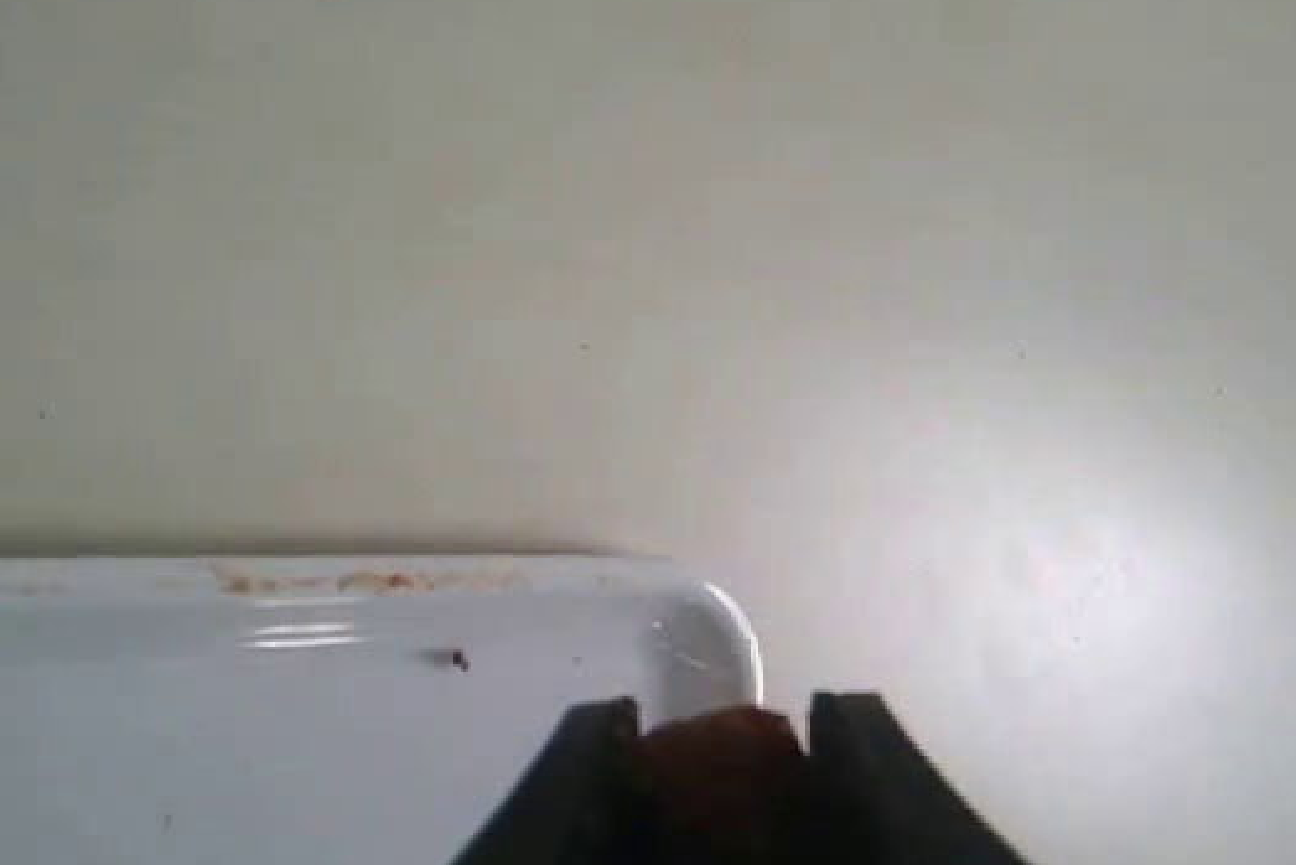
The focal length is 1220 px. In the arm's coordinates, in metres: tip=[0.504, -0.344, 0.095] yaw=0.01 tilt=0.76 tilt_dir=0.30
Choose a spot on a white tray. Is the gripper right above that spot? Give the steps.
White tray: at (201, 772)
Where the gripper would land: (723, 787)
Error right in the image: about -0.013 m
Error up in the image: about -0.028 m
Image right, in the arm's axes = (cos(yaw), sin(yaw)) = (cos(0.01), sin(0.01)) = (1.000, 0.010)
Image up, in the arm's axes = (-sin(yaw), cos(yaw)) = (-0.010, 1.000)
Move = error right * image right + error up * image up = -0.013 * (1.000, 0.010) + (-0.028) * (-0.010, 1.000) = (-0.013, -0.028) m
New position = tip + move = (0.504, -0.344) + (-0.013, -0.028) = (0.491, -0.372) m
Length of the move = sqrt((-0.013)^2 + (-0.028)^2) = 0.031 m
Lined up (within 0.02 m)? 0.031 >= 0.02, so no
